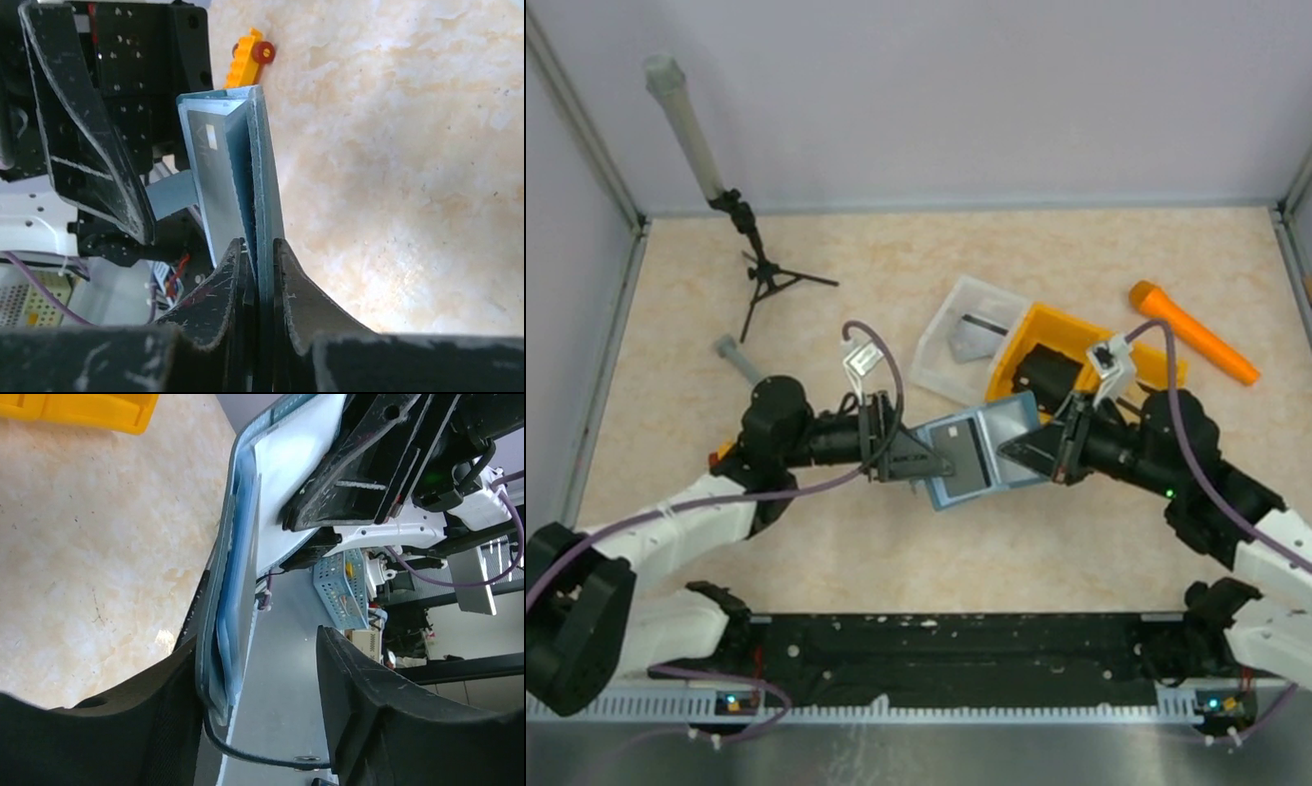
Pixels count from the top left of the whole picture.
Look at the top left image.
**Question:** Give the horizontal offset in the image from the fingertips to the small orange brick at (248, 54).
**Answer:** left by 1.0 inches

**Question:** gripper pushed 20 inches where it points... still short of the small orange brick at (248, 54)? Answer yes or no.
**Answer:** no

